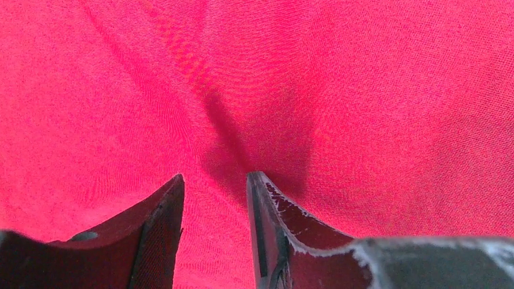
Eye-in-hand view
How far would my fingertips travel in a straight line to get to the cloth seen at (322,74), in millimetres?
About 70 mm from the cloth.
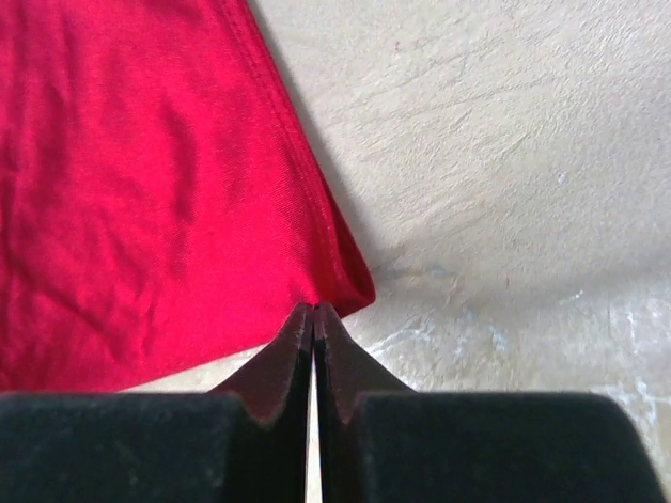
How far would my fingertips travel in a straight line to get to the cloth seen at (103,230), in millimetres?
About 105 mm from the cloth.
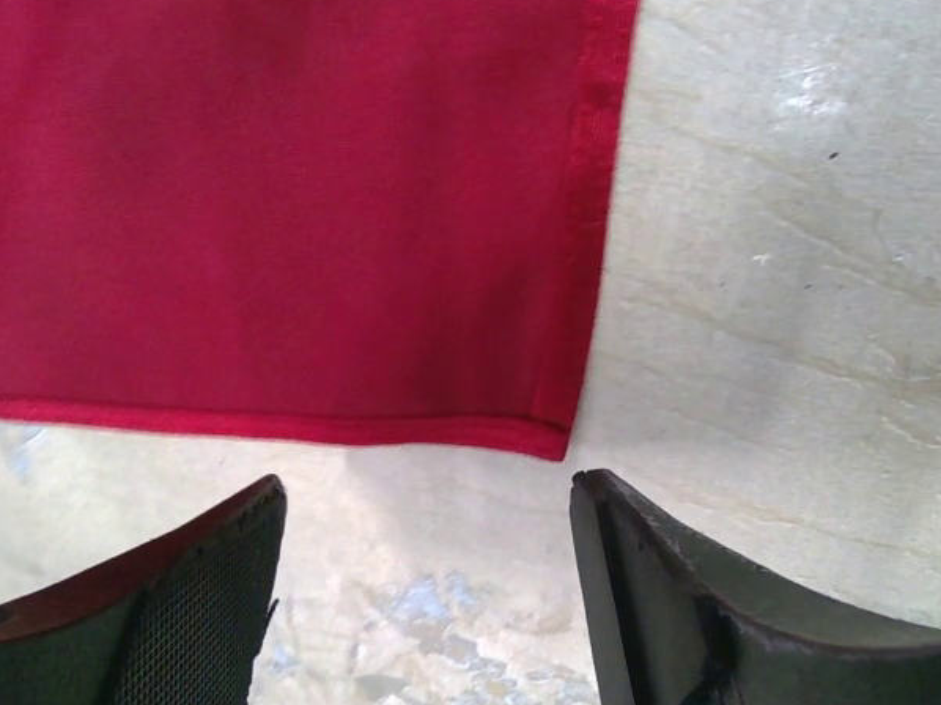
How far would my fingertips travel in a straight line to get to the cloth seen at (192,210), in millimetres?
About 77 mm from the cloth.
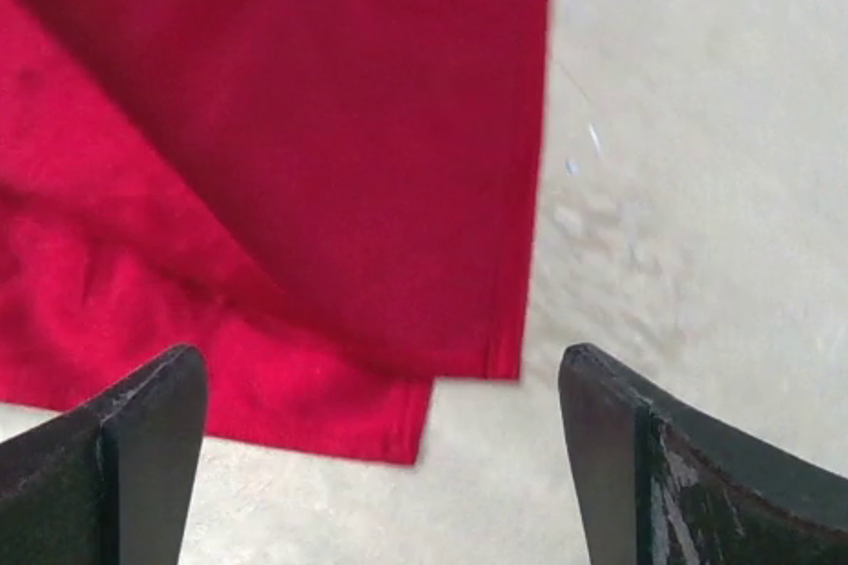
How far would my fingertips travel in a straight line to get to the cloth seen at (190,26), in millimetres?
About 166 mm from the cloth.
